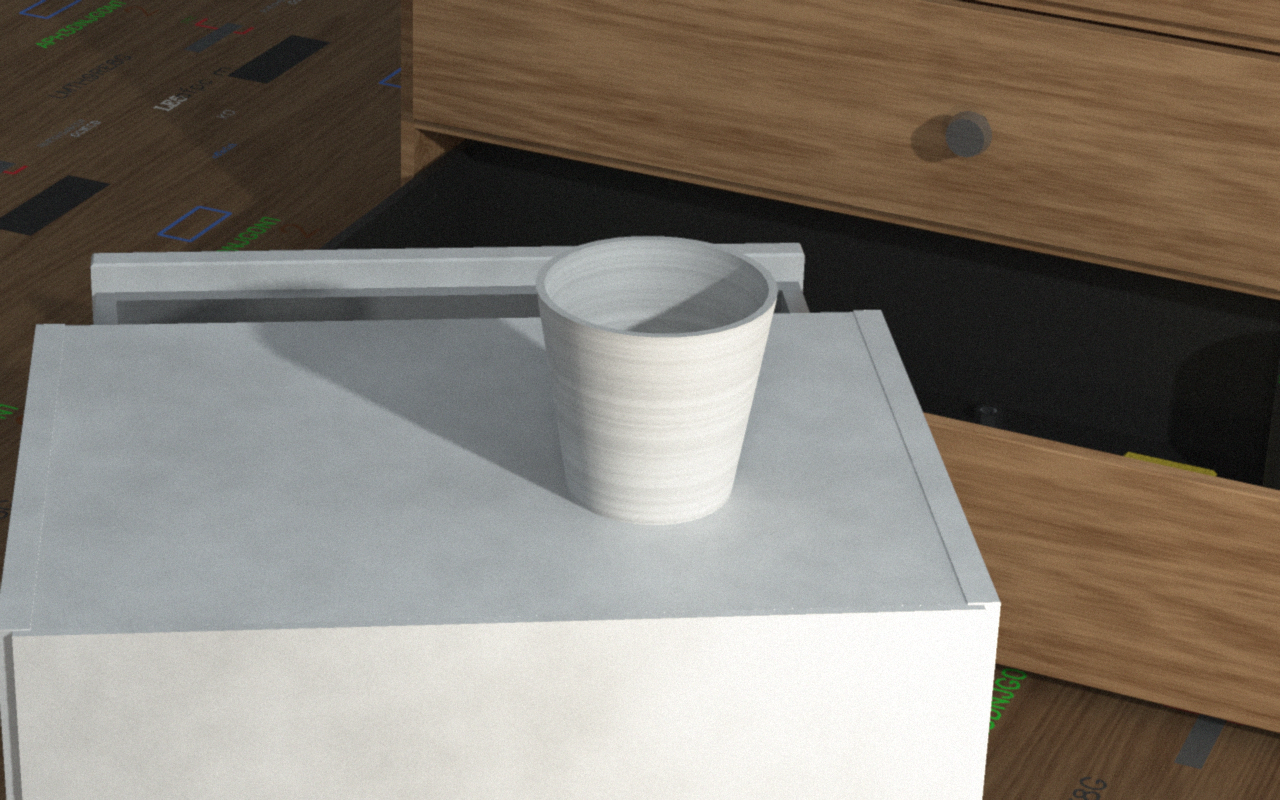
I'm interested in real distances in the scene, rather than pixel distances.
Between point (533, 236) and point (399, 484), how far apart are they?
108.2cm

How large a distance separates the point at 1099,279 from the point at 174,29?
3.211 ft

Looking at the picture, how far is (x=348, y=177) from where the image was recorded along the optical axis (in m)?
2.425

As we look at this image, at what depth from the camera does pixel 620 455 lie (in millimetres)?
1073

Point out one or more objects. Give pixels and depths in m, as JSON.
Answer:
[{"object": "cup", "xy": [652, 389], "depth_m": 1.056}]

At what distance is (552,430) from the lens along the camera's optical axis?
1.148 m

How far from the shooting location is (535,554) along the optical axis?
1068 millimetres

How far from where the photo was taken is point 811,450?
3.742 feet

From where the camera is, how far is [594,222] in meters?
2.157

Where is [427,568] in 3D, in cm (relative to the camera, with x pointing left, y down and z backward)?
(6.9, 5.5, -105.7)

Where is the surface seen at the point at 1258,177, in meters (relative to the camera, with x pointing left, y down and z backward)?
(-0.358, -0.129, -1.877)

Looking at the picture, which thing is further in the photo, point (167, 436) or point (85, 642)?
point (167, 436)

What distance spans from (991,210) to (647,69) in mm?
233

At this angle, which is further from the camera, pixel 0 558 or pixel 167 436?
pixel 0 558

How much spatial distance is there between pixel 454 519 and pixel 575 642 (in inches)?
3.05

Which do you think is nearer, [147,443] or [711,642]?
[711,642]

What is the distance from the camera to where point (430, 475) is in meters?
1.115

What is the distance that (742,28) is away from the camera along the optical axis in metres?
1.974
